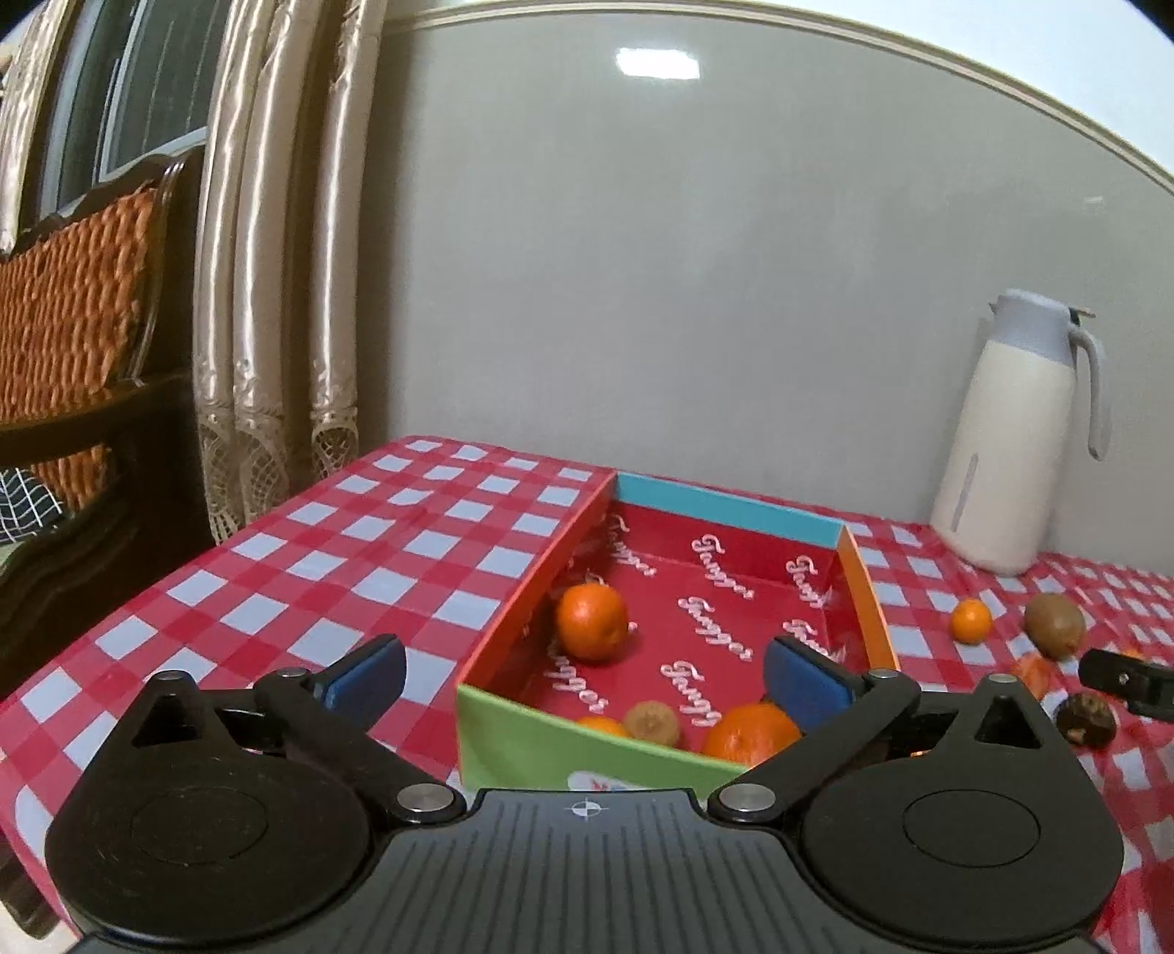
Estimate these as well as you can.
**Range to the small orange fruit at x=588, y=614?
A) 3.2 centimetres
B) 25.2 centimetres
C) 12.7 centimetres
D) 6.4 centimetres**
B) 25.2 centimetres

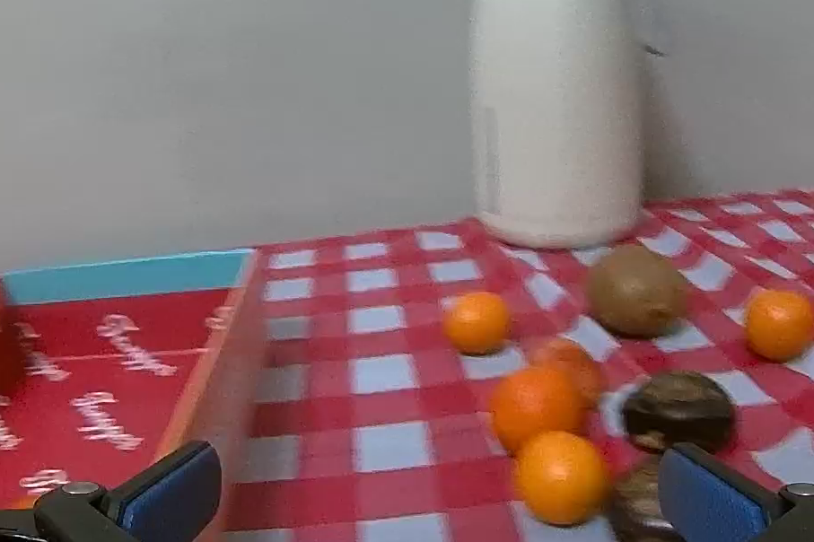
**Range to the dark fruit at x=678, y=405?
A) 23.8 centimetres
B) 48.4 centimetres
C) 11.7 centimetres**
A) 23.8 centimetres

